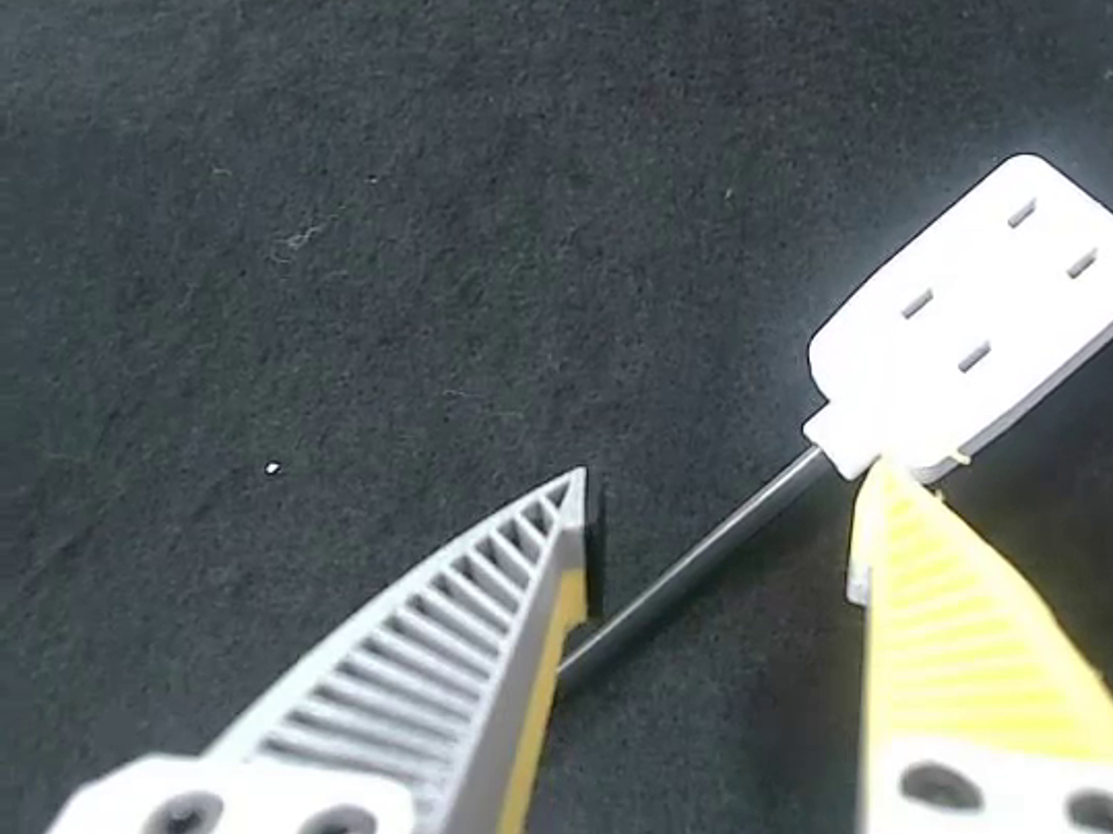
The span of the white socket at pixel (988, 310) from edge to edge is 3.0 centimetres.
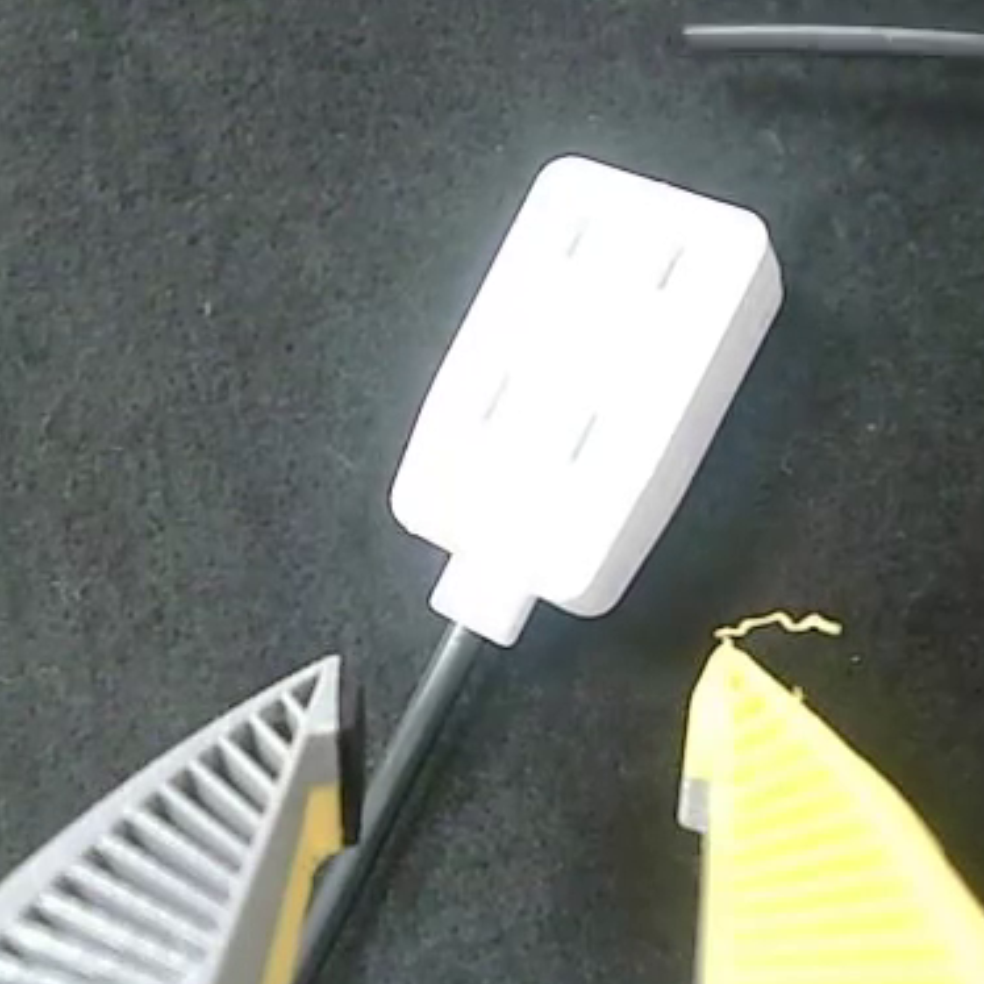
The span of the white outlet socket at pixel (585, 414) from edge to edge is 3.2 centimetres.
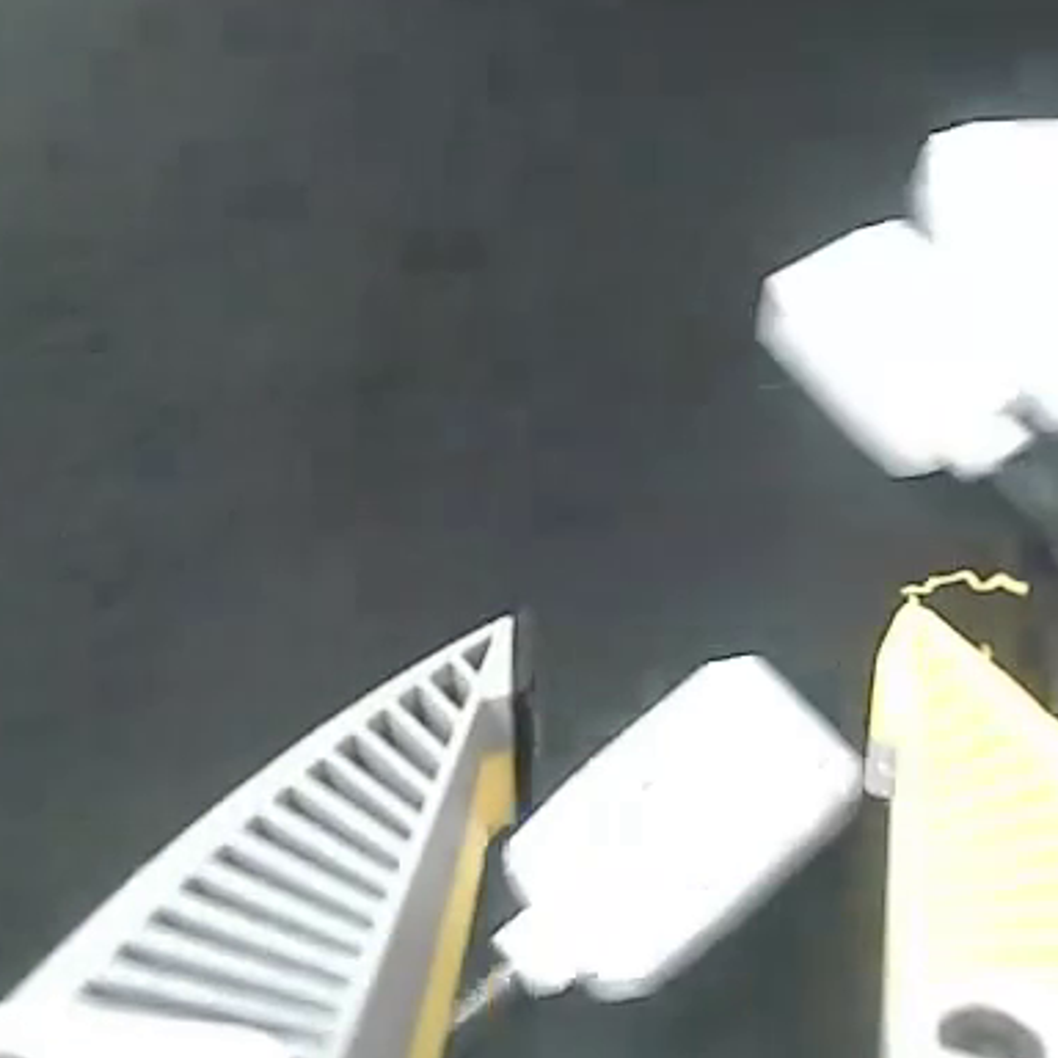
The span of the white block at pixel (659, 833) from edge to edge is 3.2 centimetres.
